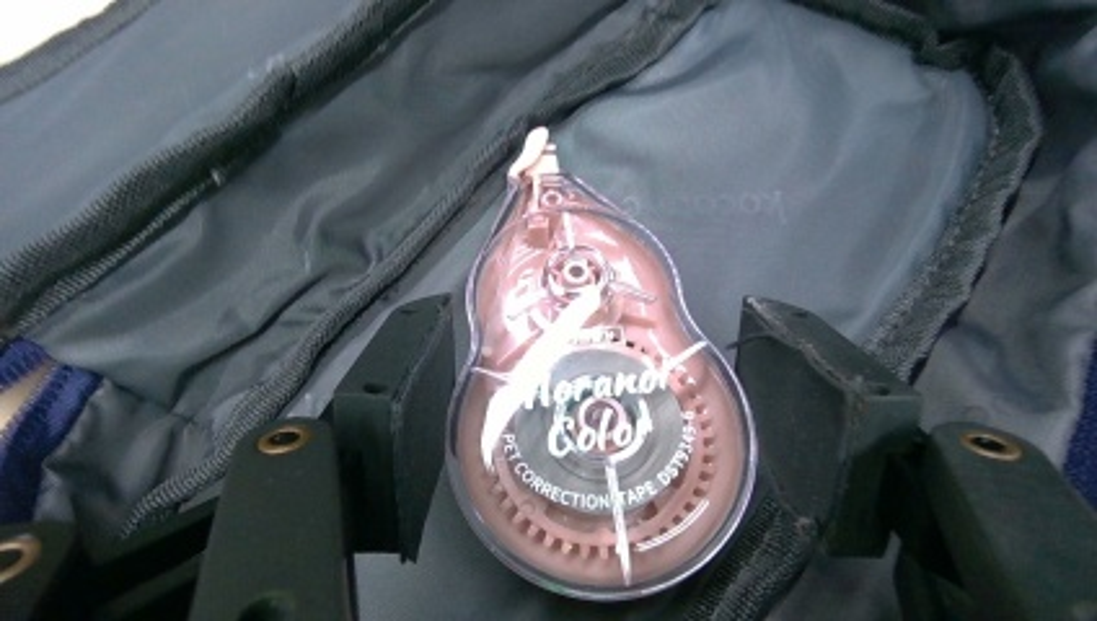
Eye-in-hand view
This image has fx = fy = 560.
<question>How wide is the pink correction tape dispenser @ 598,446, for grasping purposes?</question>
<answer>0.042 m.</answer>
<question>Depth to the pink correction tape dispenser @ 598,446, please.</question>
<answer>0.078 m.</answer>
